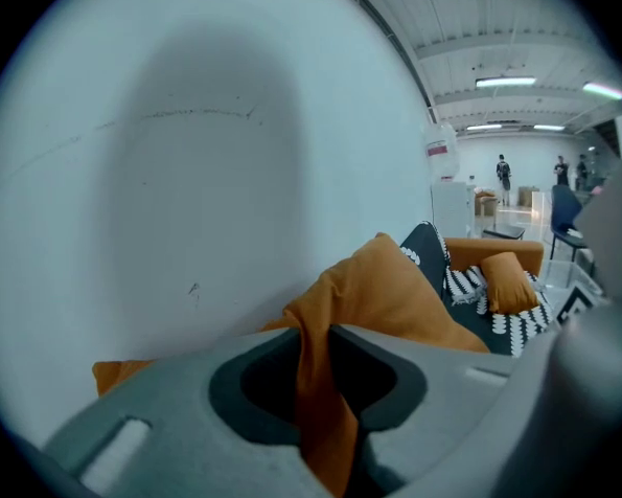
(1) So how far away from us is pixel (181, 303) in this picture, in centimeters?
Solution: 11.2
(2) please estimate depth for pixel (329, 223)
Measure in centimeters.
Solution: 23.2
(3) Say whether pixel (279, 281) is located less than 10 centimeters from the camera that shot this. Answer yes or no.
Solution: No.
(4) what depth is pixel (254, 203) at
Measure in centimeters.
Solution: 15.5
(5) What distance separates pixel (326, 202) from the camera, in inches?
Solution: 8.9
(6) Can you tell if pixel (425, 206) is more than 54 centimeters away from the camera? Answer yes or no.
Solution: Yes.
